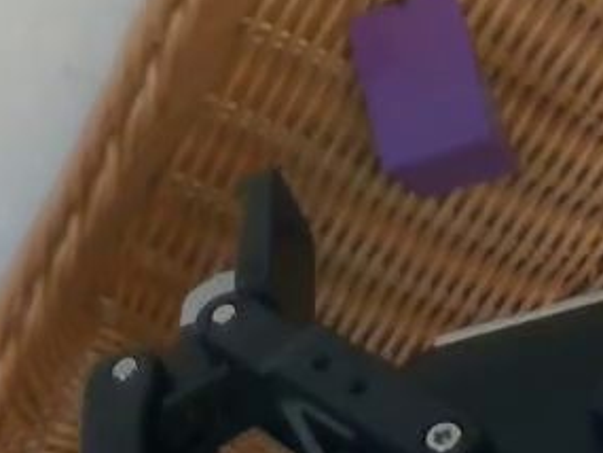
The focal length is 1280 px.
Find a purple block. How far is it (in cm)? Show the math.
Position in the image: (434, 128)
Opposite edges: (393, 3), (457, 186)
Apparent span = √((457 - 393)² + (186 - 3)²) = 194 px
True span ≈ 5.1 cm
Distance from the camera = focal length · true span / apparent span = 1280 · 5.1 / 194 = 33.6 cm
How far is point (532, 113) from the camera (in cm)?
36.3
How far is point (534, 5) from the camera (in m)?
0.34
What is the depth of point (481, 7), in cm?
34.3
